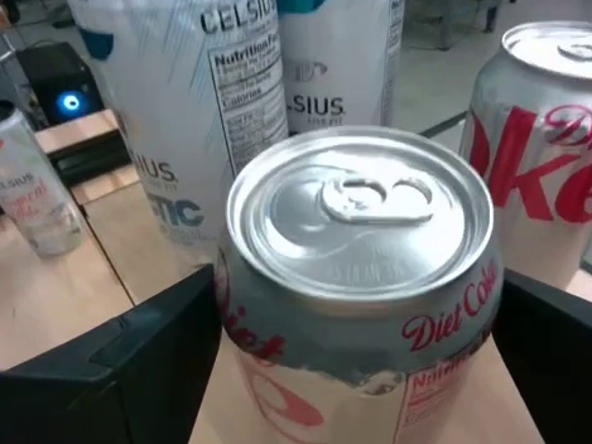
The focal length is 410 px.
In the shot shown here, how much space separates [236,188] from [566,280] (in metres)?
0.162

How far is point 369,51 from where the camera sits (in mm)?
146

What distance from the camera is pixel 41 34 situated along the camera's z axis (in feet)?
11.054

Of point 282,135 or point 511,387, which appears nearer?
point 282,135

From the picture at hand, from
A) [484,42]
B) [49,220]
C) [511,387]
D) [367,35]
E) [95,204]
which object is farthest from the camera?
[484,42]

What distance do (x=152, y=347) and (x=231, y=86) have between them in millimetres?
74

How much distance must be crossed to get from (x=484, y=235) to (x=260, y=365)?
0.048 m

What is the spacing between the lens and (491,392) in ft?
0.558

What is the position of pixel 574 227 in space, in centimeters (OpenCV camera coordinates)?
(10.4, 0.2, 14.5)

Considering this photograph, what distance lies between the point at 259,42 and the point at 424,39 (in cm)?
335.5

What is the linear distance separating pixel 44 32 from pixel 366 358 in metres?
4.208

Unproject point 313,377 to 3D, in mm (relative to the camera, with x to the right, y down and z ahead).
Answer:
(3, 28, 73)

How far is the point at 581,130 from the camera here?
0.400 feet

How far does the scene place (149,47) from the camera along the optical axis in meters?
0.104

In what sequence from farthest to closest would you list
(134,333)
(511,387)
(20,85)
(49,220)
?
(20,85)
(49,220)
(511,387)
(134,333)

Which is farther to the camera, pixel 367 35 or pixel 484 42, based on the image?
pixel 484 42

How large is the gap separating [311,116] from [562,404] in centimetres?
12.5

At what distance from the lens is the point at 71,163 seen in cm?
57.6

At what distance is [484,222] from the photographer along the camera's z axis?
2.94 inches

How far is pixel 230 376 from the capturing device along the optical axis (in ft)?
0.614

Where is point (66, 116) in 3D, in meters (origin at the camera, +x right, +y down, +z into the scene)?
(-0.975, -0.451, 1.810)

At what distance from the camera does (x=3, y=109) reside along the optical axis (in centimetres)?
38.3

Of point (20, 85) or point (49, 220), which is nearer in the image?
point (49, 220)
